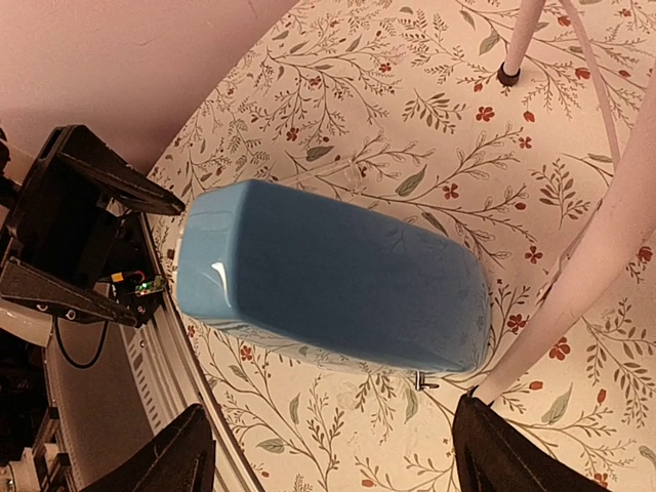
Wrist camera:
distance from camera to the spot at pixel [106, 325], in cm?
48 cm
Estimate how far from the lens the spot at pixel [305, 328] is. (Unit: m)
0.10 m
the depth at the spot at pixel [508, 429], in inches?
3 in
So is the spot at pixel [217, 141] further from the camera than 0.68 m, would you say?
no
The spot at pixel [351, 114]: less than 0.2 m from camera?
no
